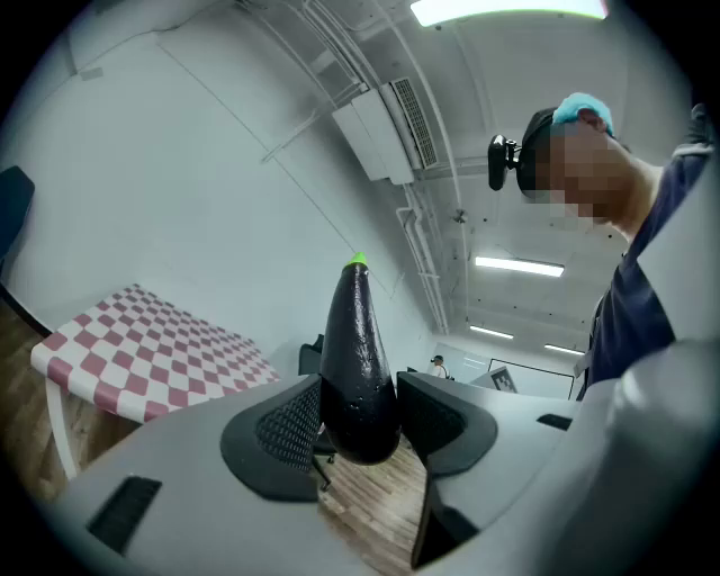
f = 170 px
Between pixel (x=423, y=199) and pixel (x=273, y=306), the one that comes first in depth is pixel (x=273, y=306).
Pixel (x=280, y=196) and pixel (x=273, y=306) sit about 0.97 m from each other.
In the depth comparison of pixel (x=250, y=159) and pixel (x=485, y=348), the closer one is pixel (x=250, y=159).
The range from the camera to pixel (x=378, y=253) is 2.43 m.
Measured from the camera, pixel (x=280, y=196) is 1.28 m away.
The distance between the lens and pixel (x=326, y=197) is 1.62 m.
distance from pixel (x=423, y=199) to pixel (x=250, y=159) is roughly 1.95 m
